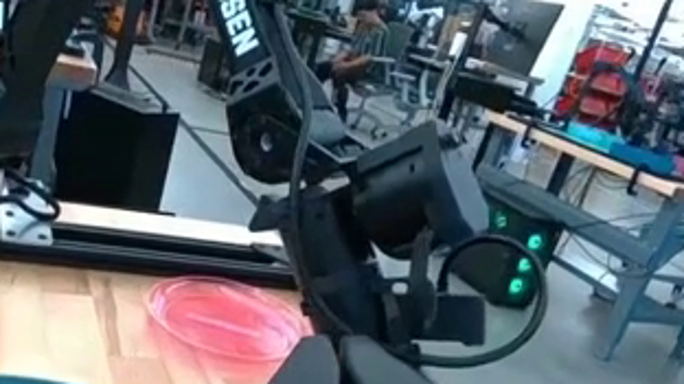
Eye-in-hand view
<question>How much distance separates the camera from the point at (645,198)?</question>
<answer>About 338.8 cm</answer>
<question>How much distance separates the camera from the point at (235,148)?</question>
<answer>About 47.4 cm</answer>
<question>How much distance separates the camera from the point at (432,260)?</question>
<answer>About 46.0 cm</answer>
